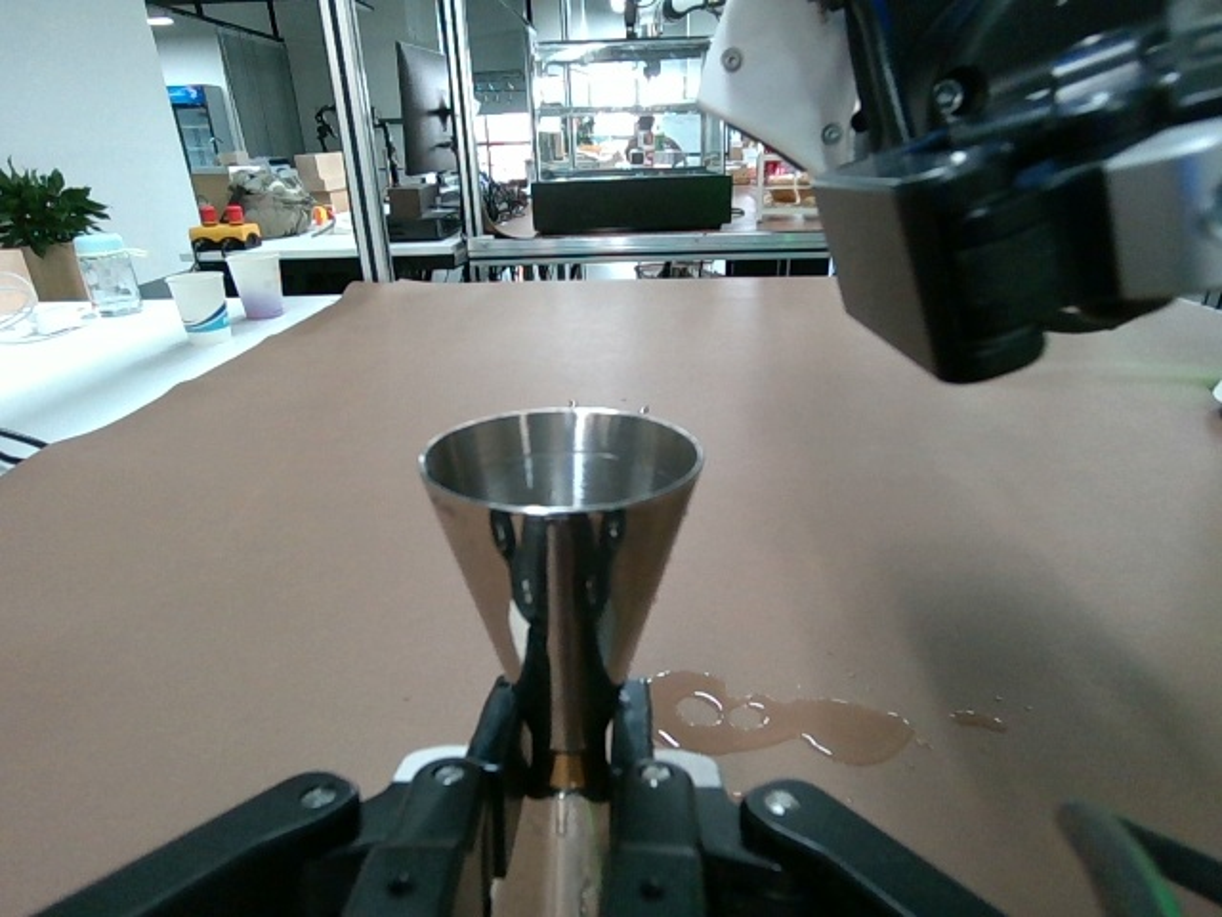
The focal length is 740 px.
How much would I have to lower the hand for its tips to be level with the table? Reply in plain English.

I'd estimate 9.8 centimeters.

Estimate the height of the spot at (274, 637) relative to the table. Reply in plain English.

Its height is 0.0 centimeters.

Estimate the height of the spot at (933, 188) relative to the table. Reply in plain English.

It's 20.9 centimeters up.

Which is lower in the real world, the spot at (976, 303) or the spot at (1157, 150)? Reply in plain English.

The spot at (976, 303) is lower.

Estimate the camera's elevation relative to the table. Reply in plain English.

The camera is at 22.1 centimeters.

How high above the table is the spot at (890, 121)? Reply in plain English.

Its height is 22.2 centimeters.

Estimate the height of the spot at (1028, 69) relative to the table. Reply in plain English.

Its height is 23.2 centimeters.

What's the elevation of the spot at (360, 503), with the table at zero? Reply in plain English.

It's 0.0 centimeters up.

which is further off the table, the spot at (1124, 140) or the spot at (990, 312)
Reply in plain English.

It's the spot at (1124, 140).

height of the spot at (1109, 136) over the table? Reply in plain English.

Its height is 21.8 centimeters.

